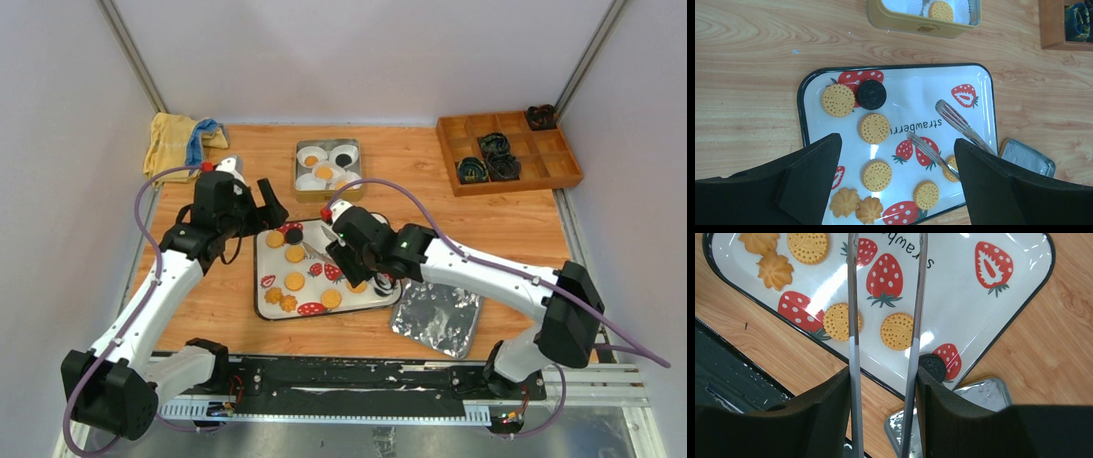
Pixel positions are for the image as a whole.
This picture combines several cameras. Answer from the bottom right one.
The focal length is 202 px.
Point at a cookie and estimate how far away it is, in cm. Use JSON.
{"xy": [897, 331], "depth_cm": 25.9}
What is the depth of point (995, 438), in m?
0.04
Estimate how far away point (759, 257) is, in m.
0.24
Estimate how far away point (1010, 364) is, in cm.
28.4
